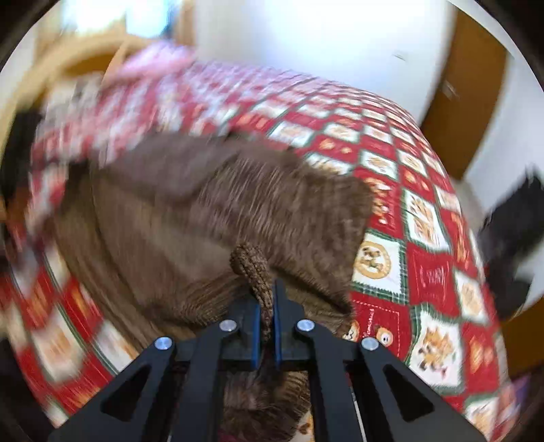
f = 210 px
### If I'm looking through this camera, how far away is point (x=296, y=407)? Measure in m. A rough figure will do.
0.11 meters

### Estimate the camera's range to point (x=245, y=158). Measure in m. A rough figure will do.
0.31 meters

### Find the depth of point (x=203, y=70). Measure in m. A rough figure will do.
0.94 meters

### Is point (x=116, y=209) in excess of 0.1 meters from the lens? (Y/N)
Y

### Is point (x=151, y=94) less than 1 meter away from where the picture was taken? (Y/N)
Y

